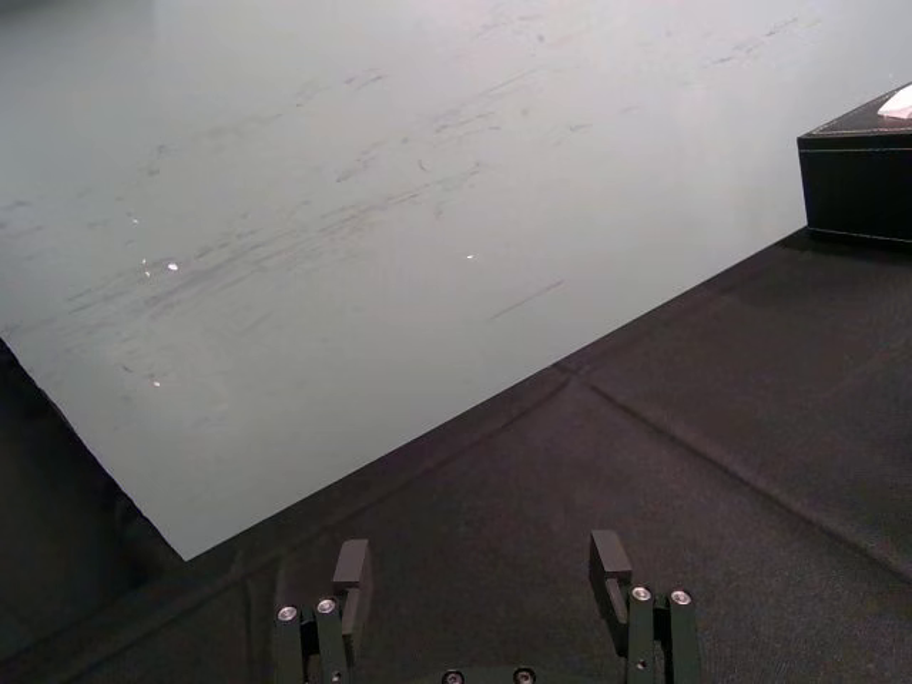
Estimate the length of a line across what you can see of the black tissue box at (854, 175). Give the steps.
Actual size ≈ 11.3 cm
Edge pixels: (854, 109), (854, 238)
Size in pixels = 238 − 109 = 129 px
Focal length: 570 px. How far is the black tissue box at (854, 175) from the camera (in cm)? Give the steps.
Distance from the camera = focal length × actual size / size in pixels = 570 × 11.3 / 129 = 49.9 cm
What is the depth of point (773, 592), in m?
0.262
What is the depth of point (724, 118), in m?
0.763
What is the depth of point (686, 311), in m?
0.564
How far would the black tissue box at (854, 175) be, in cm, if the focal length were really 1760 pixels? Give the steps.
Distance from the camera = focal length × actual size / size in pixels = 1760 × 11.3 / 129 = 154.2 cm
